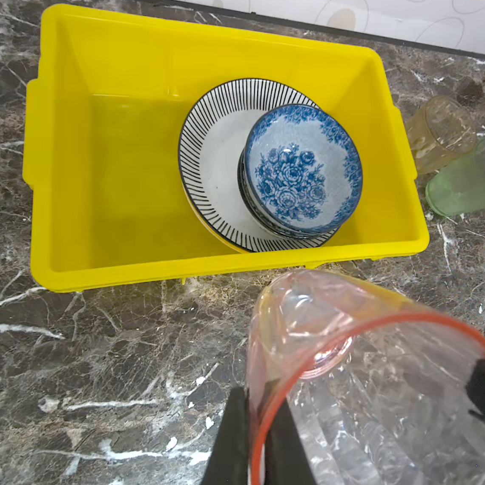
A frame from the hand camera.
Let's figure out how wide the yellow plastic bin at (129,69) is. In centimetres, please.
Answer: 24.0 cm
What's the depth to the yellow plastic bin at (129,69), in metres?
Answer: 0.312 m
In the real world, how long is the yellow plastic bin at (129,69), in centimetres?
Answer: 37.8 cm
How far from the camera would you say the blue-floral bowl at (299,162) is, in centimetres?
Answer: 30.6 cm
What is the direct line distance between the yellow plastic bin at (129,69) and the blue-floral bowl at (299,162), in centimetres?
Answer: 20.8 cm
